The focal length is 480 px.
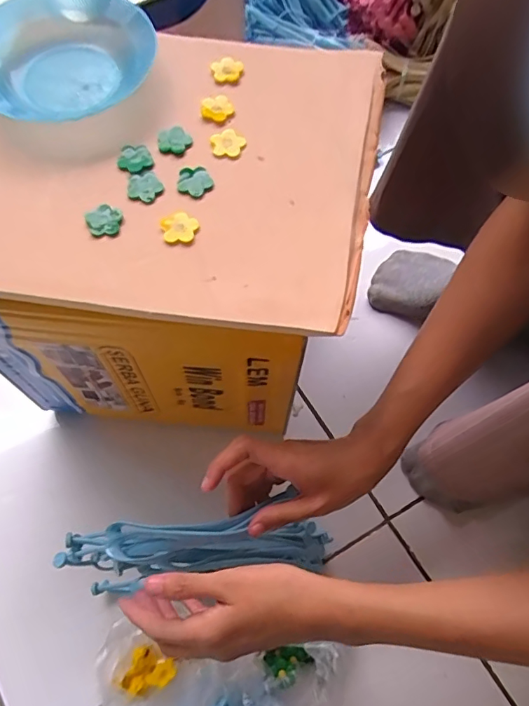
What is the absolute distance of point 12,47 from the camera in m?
0.363

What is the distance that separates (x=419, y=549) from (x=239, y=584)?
257 millimetres

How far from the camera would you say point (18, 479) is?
0.477 meters

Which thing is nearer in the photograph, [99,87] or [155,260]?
[155,260]

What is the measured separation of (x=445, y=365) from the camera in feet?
1.154

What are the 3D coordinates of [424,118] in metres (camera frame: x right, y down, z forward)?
(0.117, -0.168, 0.386)

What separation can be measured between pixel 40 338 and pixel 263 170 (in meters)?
0.195

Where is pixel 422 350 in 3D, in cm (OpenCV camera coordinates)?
(11.5, 0.2, 35.8)

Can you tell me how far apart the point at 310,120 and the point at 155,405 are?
0.261 m

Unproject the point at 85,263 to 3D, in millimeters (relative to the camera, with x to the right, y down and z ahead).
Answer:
(-113, -53, 306)

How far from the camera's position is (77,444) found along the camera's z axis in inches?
19.87

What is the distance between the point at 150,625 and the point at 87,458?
25.5 centimetres

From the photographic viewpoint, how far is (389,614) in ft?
0.846

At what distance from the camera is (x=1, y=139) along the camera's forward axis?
32.9cm

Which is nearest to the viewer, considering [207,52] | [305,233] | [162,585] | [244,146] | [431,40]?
[162,585]

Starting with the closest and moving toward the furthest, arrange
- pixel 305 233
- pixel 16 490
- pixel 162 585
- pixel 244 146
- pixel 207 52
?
pixel 162 585, pixel 305 233, pixel 244 146, pixel 207 52, pixel 16 490

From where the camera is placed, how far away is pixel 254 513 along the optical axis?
0.341 m

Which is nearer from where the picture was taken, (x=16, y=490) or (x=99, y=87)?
(x=99, y=87)

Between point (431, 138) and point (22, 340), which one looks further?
point (431, 138)

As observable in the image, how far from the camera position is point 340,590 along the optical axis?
0.270 m

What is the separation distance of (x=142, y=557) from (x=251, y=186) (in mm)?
282

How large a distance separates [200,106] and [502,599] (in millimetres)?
370

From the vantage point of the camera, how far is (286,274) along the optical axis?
11.75 inches
